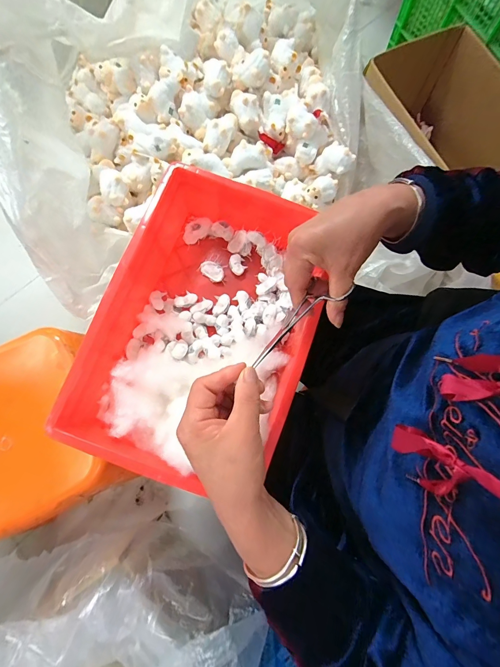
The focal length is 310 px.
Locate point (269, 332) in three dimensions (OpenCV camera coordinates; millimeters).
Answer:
(28, -2, 446)

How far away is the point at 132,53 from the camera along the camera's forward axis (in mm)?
810

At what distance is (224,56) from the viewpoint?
882 millimetres

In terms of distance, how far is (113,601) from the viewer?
19.39 inches

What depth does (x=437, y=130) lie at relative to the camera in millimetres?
1021

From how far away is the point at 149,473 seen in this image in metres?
0.34

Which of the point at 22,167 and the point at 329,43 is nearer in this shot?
the point at 22,167

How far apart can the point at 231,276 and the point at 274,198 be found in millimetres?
125

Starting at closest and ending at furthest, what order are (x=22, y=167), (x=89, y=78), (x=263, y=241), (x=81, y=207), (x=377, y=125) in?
(x=263, y=241), (x=22, y=167), (x=81, y=207), (x=377, y=125), (x=89, y=78)

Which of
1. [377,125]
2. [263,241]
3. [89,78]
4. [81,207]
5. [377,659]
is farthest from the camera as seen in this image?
[89,78]

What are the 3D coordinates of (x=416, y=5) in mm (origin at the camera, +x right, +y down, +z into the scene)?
(496, -979, 939)

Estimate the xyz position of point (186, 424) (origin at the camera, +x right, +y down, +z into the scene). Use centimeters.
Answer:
(-5.3, 7.6, 26.3)

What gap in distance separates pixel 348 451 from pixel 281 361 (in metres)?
0.14

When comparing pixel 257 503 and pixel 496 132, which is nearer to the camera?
pixel 257 503

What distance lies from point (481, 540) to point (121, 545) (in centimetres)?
60.1

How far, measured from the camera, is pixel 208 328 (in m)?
0.46

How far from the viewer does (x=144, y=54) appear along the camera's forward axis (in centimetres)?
82.1

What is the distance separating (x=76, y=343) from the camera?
62.1cm

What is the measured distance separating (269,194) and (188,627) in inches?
26.29

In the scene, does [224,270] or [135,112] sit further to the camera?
[135,112]

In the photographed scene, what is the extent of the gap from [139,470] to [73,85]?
1109 millimetres

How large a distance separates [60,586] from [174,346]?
505 millimetres

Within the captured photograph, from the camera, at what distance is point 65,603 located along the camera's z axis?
1.696 feet
